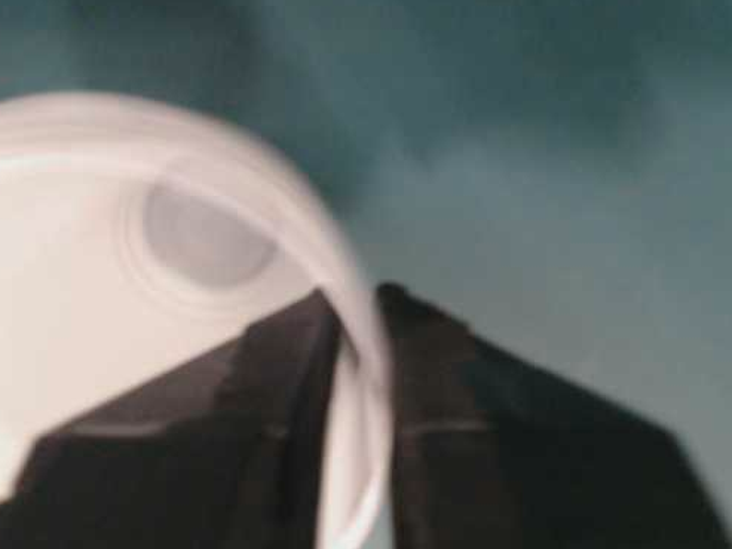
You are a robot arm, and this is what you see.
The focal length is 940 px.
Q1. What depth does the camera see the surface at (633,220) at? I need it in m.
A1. 0.19 metres.

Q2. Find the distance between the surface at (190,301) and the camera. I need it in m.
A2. 0.18 metres.

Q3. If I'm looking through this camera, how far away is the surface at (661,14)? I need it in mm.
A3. About 178 millimetres.

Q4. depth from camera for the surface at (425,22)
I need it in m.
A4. Its depth is about 0.18 metres.

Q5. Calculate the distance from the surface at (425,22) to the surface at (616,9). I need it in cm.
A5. Straight line: 4 centimetres.

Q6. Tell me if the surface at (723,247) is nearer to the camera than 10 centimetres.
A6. No

